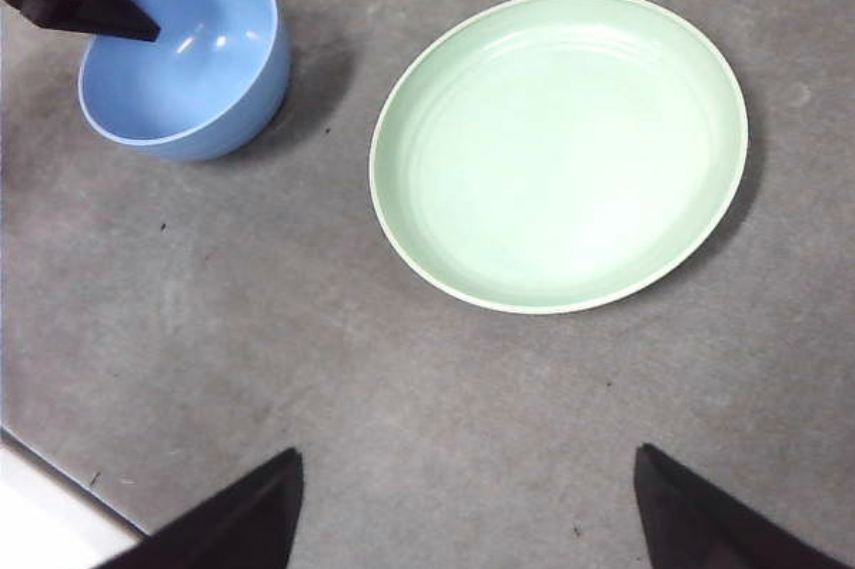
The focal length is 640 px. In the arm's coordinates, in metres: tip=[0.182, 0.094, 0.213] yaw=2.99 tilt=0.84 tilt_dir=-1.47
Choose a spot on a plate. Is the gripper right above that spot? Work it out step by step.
Plate: pixel (557, 144)
Going straight down, the gripper lands at: (580, 550)
Offset right in the picture ≈ 0.002 m
Offset up in the picture ≈ 0.217 m
Picture right, in the arm's axes = (cos(yaw), sin(yaw)) = (cos(2.99), sin(2.99)) = (-0.989, 0.151)
Picture up, in the arm's axes = (-sin(yaw), cos(yaw)) = (-0.151, -0.989)
Move = offset right * picture right + offset up * picture up = 0.002 * (-0.989, 0.151) + 0.217 * (-0.151, -0.989) = (-0.035, -0.214) m
New position = tip + move = (0.182, 0.094) + (-0.035, -0.214) = (0.147, -0.120) m
Length of the move = sqrt((-0.035)^2 + (-0.214)^2) = 0.217 m
Lined up (within 0.02 m)? 0.217 >= 0.02, so no
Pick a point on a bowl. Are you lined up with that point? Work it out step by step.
Bowl: pixel (186, 73)
Going straight down, the gripper lands at: (580, 550)
Offset right in the picture ≈ -0.248 m
Offset up in the picture ≈ 0.313 m
Picture right, in the arm's axes = (cos(yaw), sin(yaw)) = (cos(2.99), sin(2.99)) = (-0.989, 0.151)
Picture up, in the arm's axes = (-sin(yaw), cos(yaw)) = (-0.151, -0.989)
Move = offset right * picture right + offset up * picture up = -0.248 * (-0.989, 0.151) + 0.313 * (-0.151, -0.989) = (0.198, -0.347) m
New position = tip + move = (0.182, 0.094) + (0.198, -0.347) = (0.380, -0.253) m
Length of the move = sqrt(0.198^2 + (-0.347)^2) = 0.400 m
Lined up (within 0.02 m)? 0.400 >= 0.02, so no
